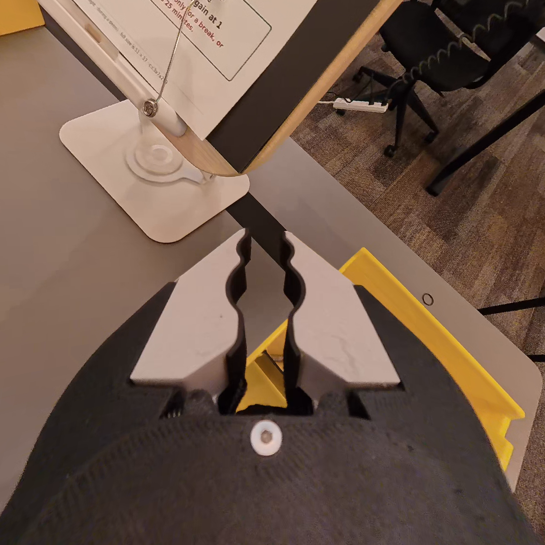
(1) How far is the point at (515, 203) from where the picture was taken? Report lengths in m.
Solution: About 1.718 metres from the camera.
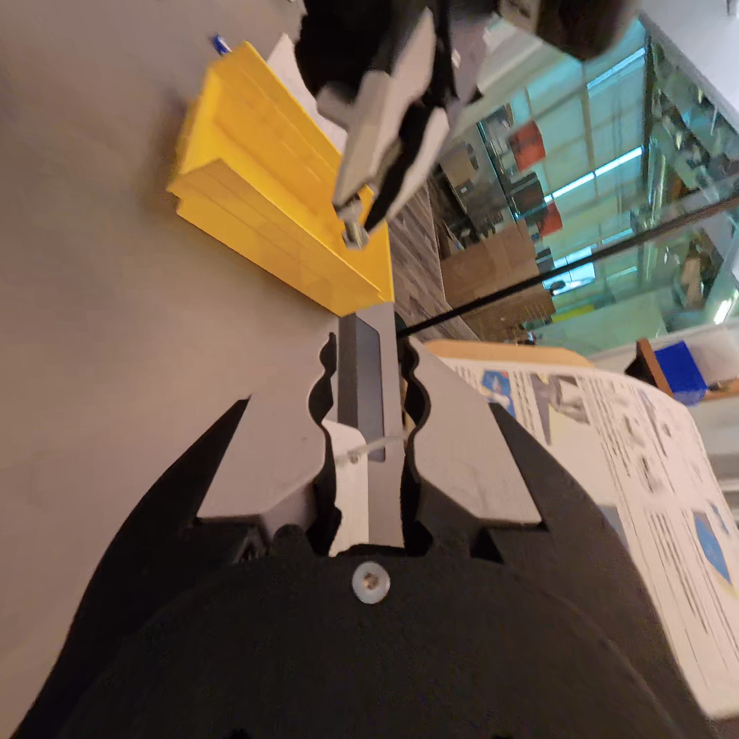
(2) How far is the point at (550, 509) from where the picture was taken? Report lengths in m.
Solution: About 0.065 metres from the camera.
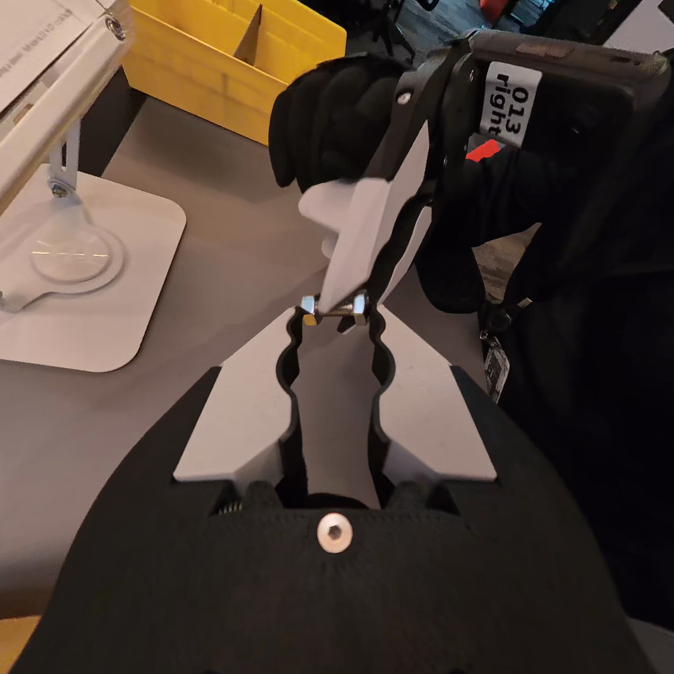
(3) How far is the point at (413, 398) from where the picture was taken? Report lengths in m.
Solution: About 0.081 metres from the camera.
